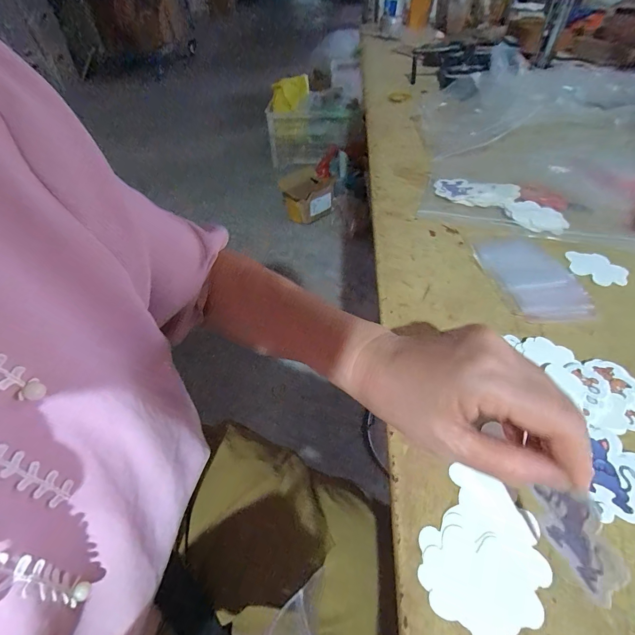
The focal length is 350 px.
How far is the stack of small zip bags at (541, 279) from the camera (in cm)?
38.4
